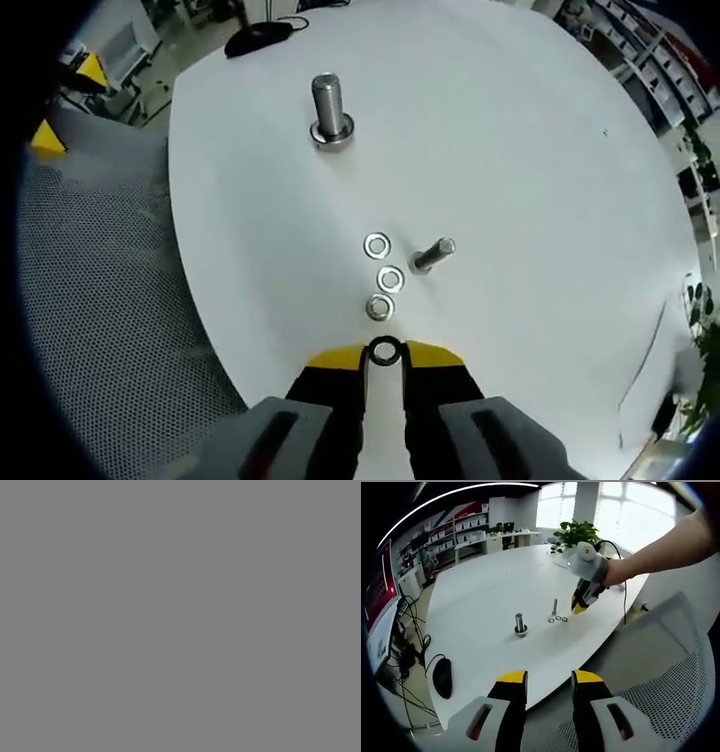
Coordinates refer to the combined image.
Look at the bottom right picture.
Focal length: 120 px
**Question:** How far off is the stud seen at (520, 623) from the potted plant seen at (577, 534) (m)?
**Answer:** 0.903 m.

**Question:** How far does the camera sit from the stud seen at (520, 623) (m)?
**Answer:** 0.295 m.

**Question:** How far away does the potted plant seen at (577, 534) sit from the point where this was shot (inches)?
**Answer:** 30.3 in.

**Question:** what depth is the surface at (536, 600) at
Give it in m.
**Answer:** 0.440 m.

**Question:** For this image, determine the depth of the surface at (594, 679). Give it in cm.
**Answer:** 8.5 cm.

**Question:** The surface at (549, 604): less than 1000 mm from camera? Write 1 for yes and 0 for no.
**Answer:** 1

